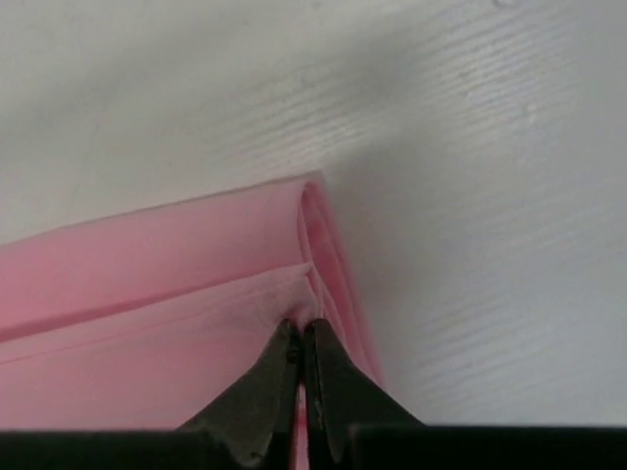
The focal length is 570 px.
> What's the distance from my viewpoint to pixel (506,235)? Reply in plain English.
The range from the camera to pixel (506,235) is 17.6 centimetres.
> What is the depth value of pixel (457,237)? Reply in plain English.
In camera coordinates, pixel (457,237) has a depth of 17.7 centimetres.
> Would you say pixel (236,108) sits under 10 centimetres away from the camera?
no
> How far away from the viewer does pixel (253,349) sit? Reply in plain English.
Pixel (253,349) is at a depth of 18.7 centimetres.
> distance camera pixel (250,265)
Reply in plain English.
Along the camera's viewing axis, pixel (250,265) is 18.3 centimetres out.
> What's the depth of pixel (159,312) in this frame? Reply in plain English.
The distance from the camera to pixel (159,312) is 18.7 centimetres.
